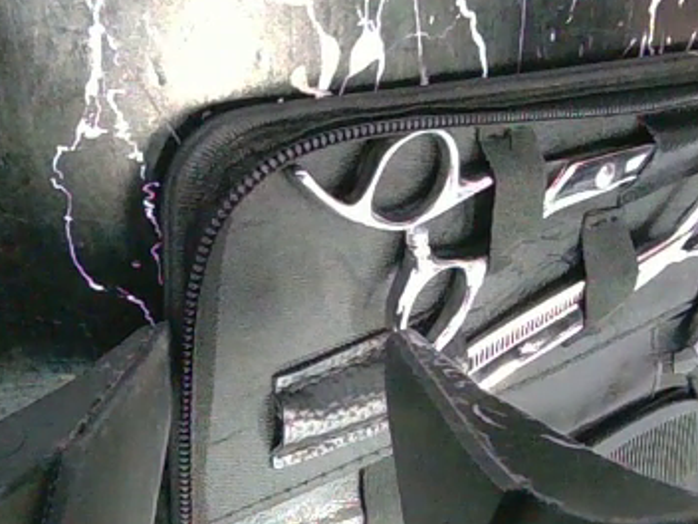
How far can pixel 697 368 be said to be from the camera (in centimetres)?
28.8

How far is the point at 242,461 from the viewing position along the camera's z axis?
16.8 centimetres

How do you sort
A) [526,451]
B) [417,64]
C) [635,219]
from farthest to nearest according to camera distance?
1. [635,219]
2. [417,64]
3. [526,451]

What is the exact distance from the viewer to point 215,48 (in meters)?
0.136

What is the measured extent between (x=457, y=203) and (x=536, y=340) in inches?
2.45

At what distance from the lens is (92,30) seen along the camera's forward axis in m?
0.121

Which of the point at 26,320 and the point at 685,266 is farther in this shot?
the point at 685,266

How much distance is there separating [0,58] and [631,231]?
18.3cm

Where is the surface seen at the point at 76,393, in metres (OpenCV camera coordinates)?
(-0.037, 0.018, 0.103)

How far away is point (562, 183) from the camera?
0.195 meters

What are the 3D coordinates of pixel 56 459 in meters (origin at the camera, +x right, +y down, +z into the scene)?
(-0.031, 0.021, 0.081)

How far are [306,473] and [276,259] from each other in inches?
2.32

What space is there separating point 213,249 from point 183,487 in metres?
0.053

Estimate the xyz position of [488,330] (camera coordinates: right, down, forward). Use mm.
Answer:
(36, 18, 204)

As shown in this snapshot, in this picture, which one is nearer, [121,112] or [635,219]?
[121,112]

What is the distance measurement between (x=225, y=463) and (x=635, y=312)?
15.2 centimetres

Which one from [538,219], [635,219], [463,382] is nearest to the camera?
[463,382]

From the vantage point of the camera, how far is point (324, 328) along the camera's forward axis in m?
0.168

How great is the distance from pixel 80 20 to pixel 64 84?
1.0 centimetres

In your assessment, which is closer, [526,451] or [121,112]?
[526,451]

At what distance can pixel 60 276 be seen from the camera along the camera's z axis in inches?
5.19

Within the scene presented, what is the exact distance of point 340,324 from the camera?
17.0 cm

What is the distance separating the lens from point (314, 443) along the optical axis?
0.586ft
